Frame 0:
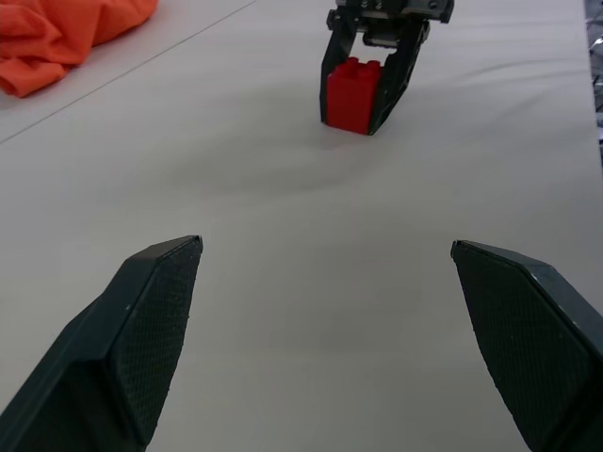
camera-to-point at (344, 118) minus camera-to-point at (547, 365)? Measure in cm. About 20.3 centimetres
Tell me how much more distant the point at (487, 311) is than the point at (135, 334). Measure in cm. About 2.2 centimetres
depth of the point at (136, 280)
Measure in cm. About 6.9 centimetres
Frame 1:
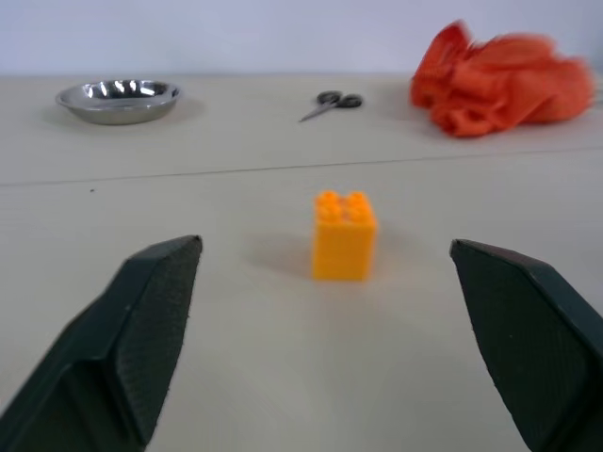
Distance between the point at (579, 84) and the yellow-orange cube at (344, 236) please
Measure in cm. About 48.4 centimetres
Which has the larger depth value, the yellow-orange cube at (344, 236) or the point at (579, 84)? The point at (579, 84)
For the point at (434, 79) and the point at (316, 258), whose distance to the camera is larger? The point at (434, 79)
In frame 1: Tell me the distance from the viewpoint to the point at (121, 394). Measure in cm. About 5.9 centimetres
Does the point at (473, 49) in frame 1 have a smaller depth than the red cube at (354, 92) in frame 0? No
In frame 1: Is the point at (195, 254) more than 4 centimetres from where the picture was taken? Yes
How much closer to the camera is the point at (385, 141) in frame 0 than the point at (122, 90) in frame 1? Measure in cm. 24.8 centimetres
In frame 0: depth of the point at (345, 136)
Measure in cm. About 28.2 centimetres
